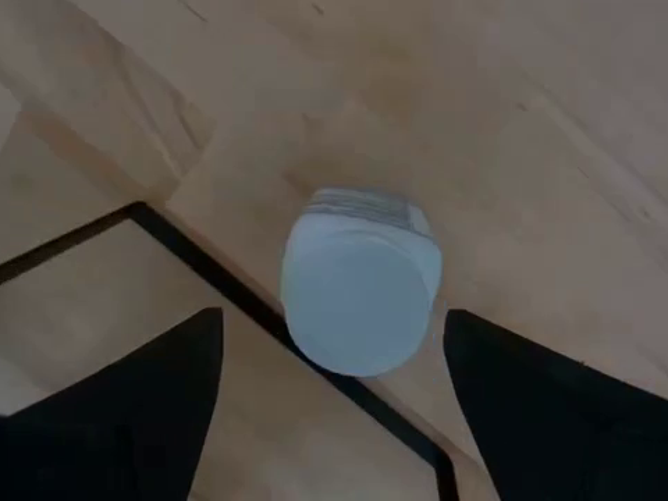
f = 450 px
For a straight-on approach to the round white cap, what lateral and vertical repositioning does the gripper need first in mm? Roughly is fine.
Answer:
4 mm to the right; 2 mm up
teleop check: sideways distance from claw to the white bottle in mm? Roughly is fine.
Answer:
7 mm to the right
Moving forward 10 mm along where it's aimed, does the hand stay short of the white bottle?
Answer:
yep
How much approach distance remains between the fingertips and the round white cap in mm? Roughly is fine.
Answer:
22 mm
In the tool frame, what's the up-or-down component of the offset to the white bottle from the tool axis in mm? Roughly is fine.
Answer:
11 mm up
